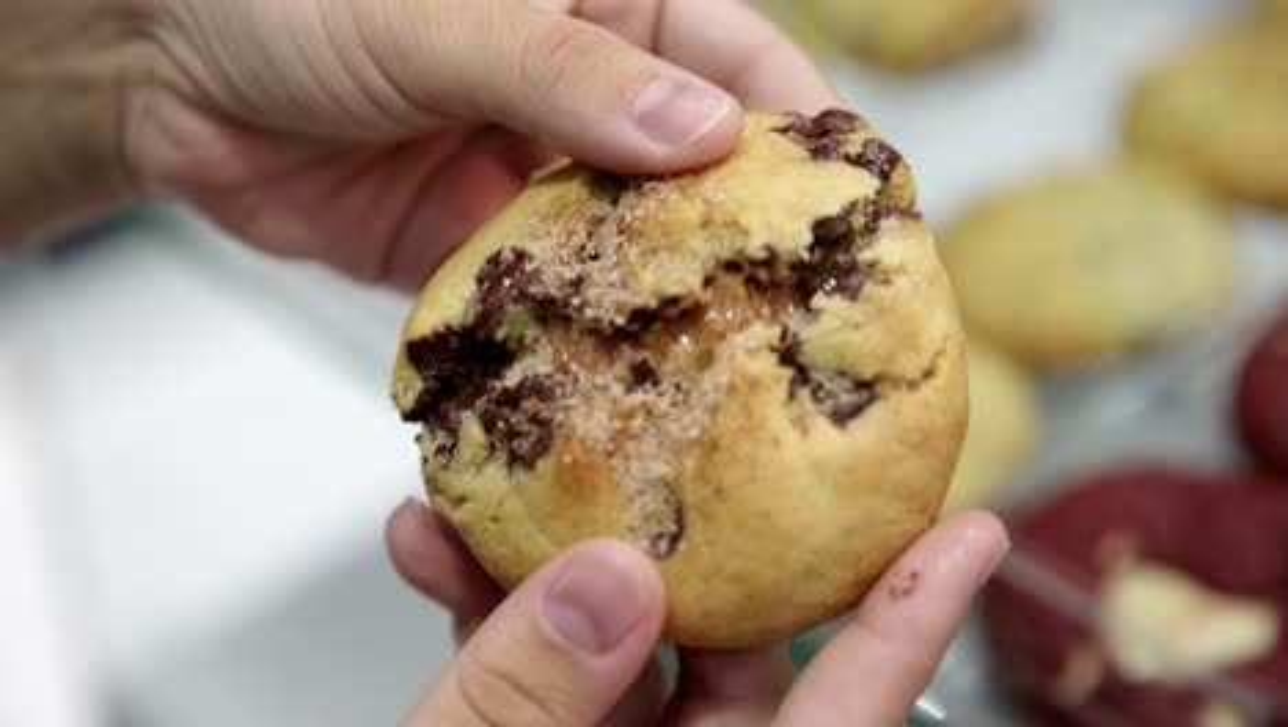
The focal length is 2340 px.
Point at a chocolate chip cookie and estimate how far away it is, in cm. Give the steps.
Pixel: (697, 375)
Edges: (400, 408), (956, 342)
Apparent span = √((956 - 400)² + (408 - 342)²) = 560 px
Actual span ≈ 8.3 cm
Distance = focal length × actual span / apparent span = 2340 × 8.3 / 560 = 34.7 cm
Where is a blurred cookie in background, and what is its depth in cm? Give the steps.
Pixel: (1091, 262)
Edges: (953, 279), (1234, 246)
Apparent span = √((1234 - 953)² + (279 - 246)²) = 283 px
Actual span ≈ 7.3 cm
Distance = focal length × actual span / apparent span = 2340 × 7.3 / 283 = 60.4 cm
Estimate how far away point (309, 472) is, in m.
0.575
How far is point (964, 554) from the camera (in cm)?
34.2
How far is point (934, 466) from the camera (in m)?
0.347
